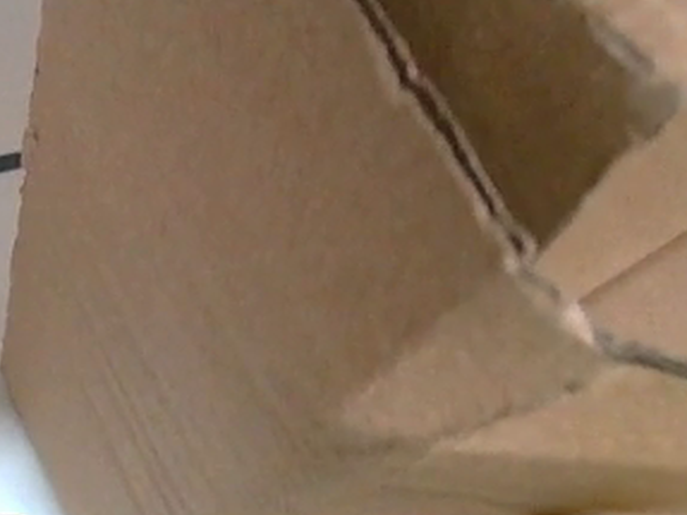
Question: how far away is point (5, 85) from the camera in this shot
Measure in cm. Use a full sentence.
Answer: The camera is separated from point (5, 85) by 20.9 centimetres.

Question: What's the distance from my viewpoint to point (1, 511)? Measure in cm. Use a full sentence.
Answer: Relative to the camera, point (1, 511) sits at a depth of 18.6 centimetres.

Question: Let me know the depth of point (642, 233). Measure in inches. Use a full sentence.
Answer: The depth of point (642, 233) is 10.7 inches.

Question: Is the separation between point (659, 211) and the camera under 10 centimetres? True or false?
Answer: false

